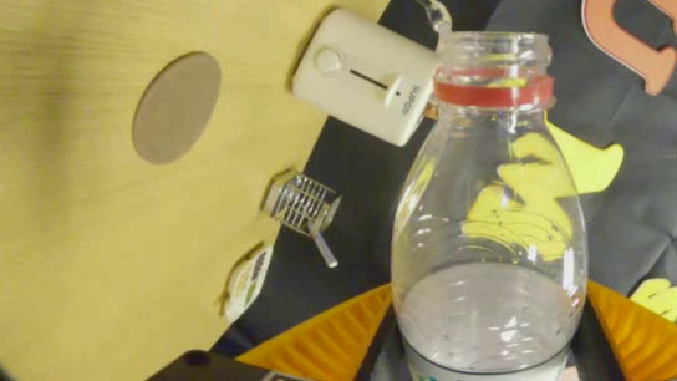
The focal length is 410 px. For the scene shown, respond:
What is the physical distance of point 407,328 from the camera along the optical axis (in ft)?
0.383

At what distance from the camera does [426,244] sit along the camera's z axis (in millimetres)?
105

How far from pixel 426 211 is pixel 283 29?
35.5 centimetres

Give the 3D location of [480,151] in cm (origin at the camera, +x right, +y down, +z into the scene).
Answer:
(3.4, -1.1, 9.3)

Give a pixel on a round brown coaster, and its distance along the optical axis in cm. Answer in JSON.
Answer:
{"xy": [176, 107], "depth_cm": 31.4}

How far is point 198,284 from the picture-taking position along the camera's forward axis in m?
0.544

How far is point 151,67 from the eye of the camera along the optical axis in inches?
10.17

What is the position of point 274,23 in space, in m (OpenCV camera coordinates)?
(-0.073, -0.178, 0.367)

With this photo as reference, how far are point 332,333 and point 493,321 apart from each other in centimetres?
4.7

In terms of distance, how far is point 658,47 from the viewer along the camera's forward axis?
0.644m

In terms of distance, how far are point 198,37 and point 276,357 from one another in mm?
269

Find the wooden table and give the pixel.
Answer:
(42, 199)

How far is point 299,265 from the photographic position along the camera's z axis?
990 millimetres

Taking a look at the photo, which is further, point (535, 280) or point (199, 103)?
point (199, 103)

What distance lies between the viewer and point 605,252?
34.38 inches

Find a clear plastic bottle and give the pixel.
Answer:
(488,237)

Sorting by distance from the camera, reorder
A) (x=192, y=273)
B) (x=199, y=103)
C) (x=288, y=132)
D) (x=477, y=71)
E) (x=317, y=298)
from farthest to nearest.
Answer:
1. (x=317, y=298)
2. (x=288, y=132)
3. (x=192, y=273)
4. (x=199, y=103)
5. (x=477, y=71)

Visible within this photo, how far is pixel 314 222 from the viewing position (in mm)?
647

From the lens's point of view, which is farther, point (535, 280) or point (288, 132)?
point (288, 132)

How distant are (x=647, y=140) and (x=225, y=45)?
0.911 metres
